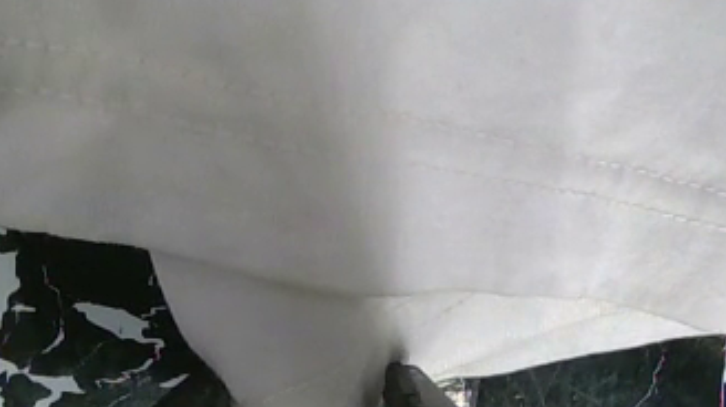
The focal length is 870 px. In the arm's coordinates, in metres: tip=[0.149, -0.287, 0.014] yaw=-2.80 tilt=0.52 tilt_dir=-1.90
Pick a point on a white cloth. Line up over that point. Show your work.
White cloth: at (468, 56)
Going straight down, the gripper lands at: (304, 387)
Gap right in the image ~ 0.021 m
Gap up in the image ~ 0.057 m
Image right, in the arm's axes = (cos(yaw), sin(yaw)) = (cos(-2.80), sin(-2.80)) = (-0.942, -0.335)
Image up, in the arm's axes = (-sin(yaw), cos(yaw)) = (0.335, -0.942)
Move = gap right * image right + gap up * image up = 0.021 * (-0.942, -0.335) + 0.057 * (0.335, -0.942) = (-0.001, -0.061) m
Target = tip + move = (0.149, -0.287) + (-0.001, -0.061) = (0.148, -0.348) m
Distance to move = sqrt((-0.001)**2 + (-0.061)**2) = 0.061 m
Lined up already (within 0.02 m)? 0.061 >= 0.02, so no
